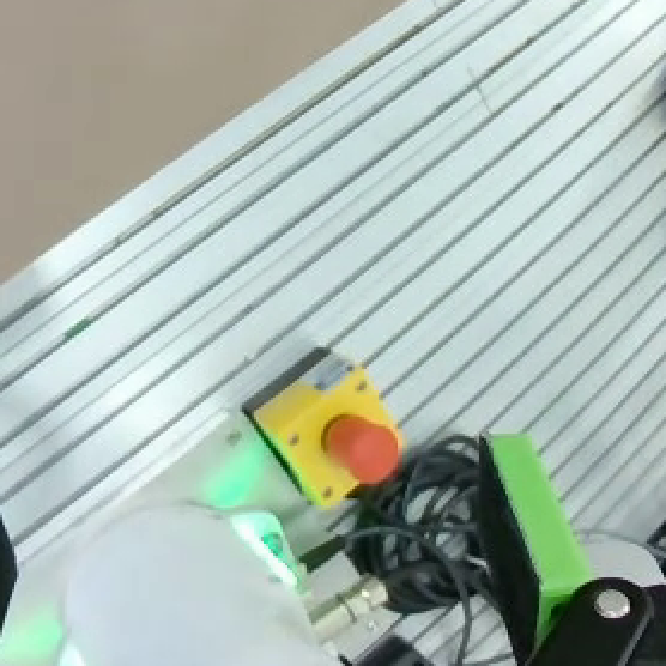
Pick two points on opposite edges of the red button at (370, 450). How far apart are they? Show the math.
Physical size ~ 5.1 cm
Opposite edges: (334, 419), (393, 471)
Size in pixels = sqrt((393 - 334)**2 + (471 - 419)**2) = 79 px
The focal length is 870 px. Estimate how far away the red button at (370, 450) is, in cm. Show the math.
Depth = focal length * physical size / size in pixels = 870 * 5.1 / 79 = 56.2 cm
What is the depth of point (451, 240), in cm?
64.6
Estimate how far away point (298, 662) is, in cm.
40.2
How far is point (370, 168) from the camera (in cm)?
61.2
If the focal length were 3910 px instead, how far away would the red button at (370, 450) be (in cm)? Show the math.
Depth = focal length * physical size / size in pixels = 3910 * 5.1 / 79 = 252.4 cm
